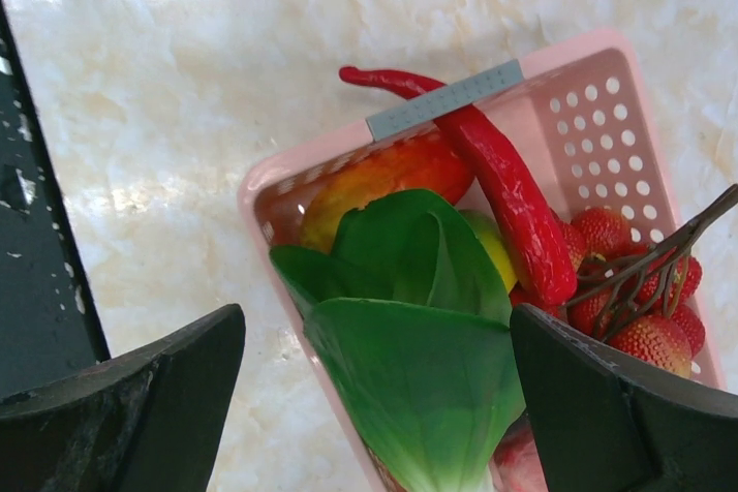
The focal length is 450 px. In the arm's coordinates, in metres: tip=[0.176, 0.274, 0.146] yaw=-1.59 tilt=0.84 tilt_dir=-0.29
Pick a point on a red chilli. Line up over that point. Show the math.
Red chilli: pixel (484, 147)
Where the gripper would land: (377, 312)
Gap right in the image ≈ 0.068 m
Gap up in the image ≈ 0.066 m
Image right, in the arm's axes = (cos(yaw), sin(yaw)) = (cos(-1.59), sin(-1.59)) = (-0.019, -1.000)
Image up, in the arm's axes = (-sin(yaw), cos(yaw)) = (1.000, -0.019)
Move = gap right * image right + gap up * image up = 0.068 * (-0.019, -1.000) + 0.066 * (1.000, -0.019) = (0.065, -0.069) m
New position = tip + move = (0.176, 0.274) + (0.065, -0.069) = (0.241, 0.205) m
Distance to move = sqrt(0.065^2 + (-0.069)^2) = 0.095 m
Lined up already (within 0.02 m)? 0.095 >= 0.02, so no
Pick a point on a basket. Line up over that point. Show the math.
Basket: pixel (563, 100)
Where the gripper would land: (377, 312)
Gap right in the image ≈ 0.145 m
Gap up in the image ≈ 0.105 m
Image right, in the arm's axes = (cos(yaw), sin(yaw)) = (cos(-1.59), sin(-1.59)) = (-0.019, -1.000)
Image up, in the arm's axes = (-sin(yaw), cos(yaw)) = (1.000, -0.019)
Move = gap right * image right + gap up * image up = 0.145 * (-0.019, -1.000) + 0.105 * (1.000, -0.019) = (0.102, -0.147) m
New position = tip + move = (0.176, 0.274) + (0.102, -0.147) = (0.278, 0.127) m
Distance to move = sqrt(0.102^2 + (-0.147)^2) = 0.179 m
Lined up already (within 0.02 m)? 0.179 >= 0.02, so no
